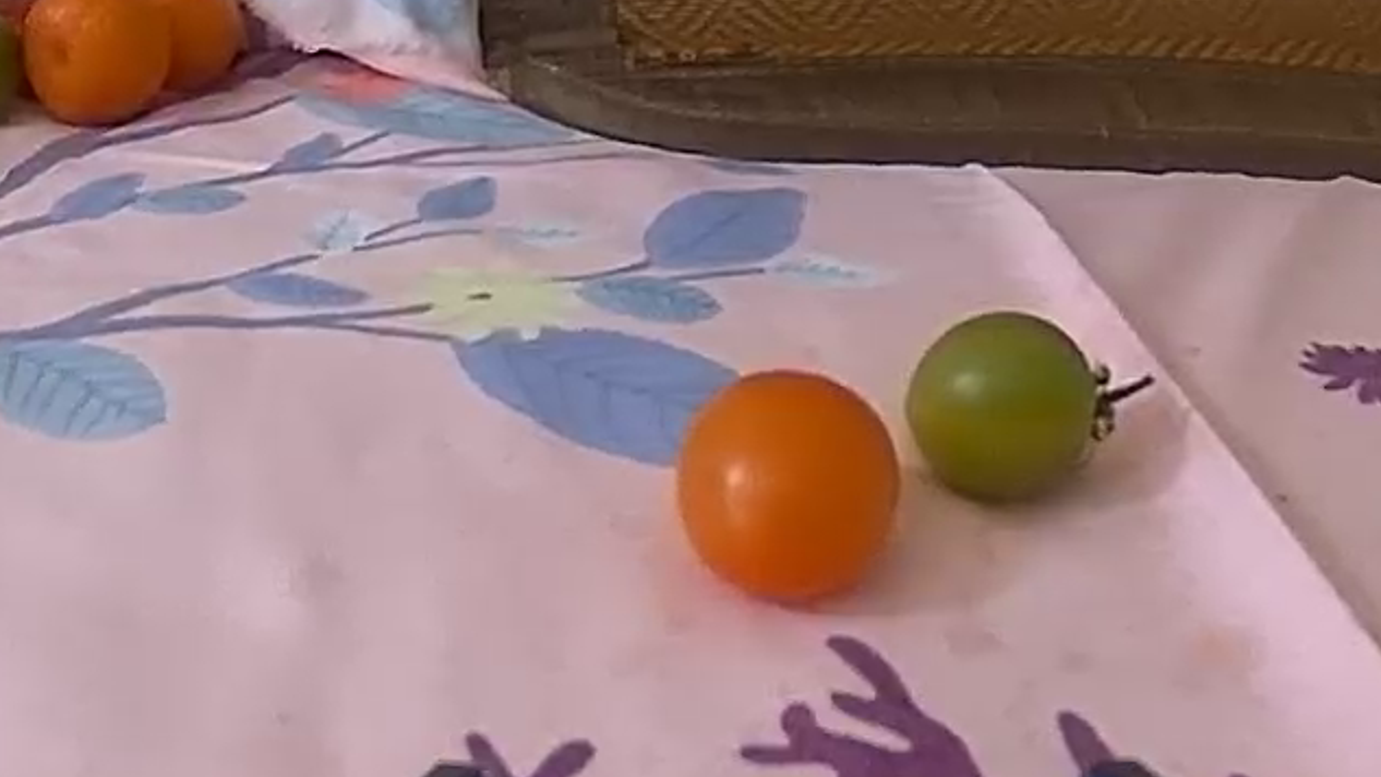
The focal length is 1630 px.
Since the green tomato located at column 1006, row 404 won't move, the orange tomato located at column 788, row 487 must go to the right in the image to meet it.
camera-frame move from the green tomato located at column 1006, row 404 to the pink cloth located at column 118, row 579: 5 inches left, 1 inch down and 1 inch back
